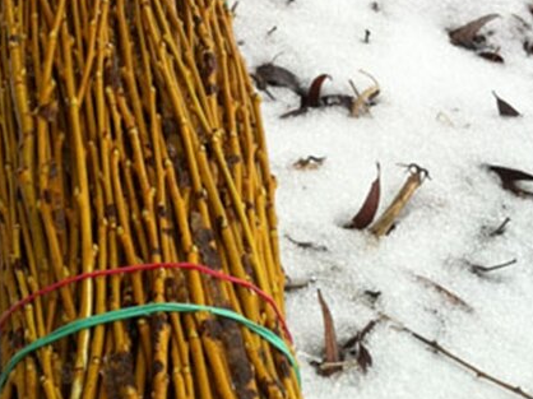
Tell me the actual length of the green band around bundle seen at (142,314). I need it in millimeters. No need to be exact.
Roughly 185 mm.

